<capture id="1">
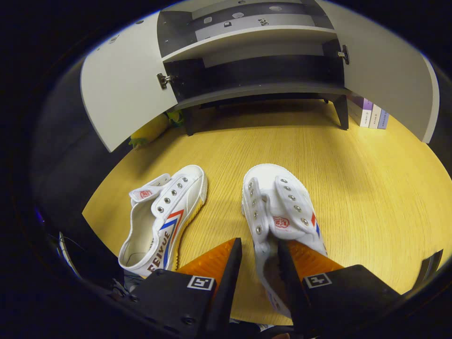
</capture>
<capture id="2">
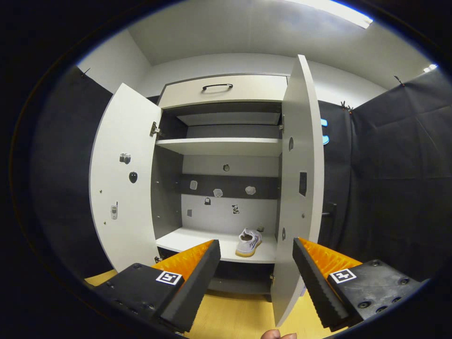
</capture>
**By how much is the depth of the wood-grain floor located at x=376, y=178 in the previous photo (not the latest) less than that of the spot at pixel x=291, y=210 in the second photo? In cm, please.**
12.1 cm.

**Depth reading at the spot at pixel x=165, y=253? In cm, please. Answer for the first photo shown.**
Approximately 15.8 cm.

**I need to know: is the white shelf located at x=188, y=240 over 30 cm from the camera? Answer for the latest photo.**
Yes.

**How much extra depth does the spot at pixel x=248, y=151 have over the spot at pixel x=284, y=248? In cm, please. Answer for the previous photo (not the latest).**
Approximately 20.9 cm.

